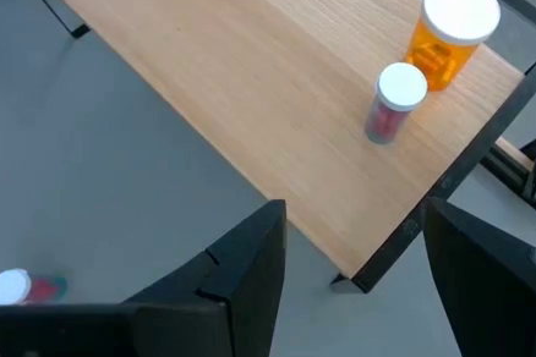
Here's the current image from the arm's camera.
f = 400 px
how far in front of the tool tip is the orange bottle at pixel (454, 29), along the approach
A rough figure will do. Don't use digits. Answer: fourteen centimetres
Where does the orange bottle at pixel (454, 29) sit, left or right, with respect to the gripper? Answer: right
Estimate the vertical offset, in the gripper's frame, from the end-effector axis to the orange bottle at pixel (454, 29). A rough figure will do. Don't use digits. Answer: up by four centimetres
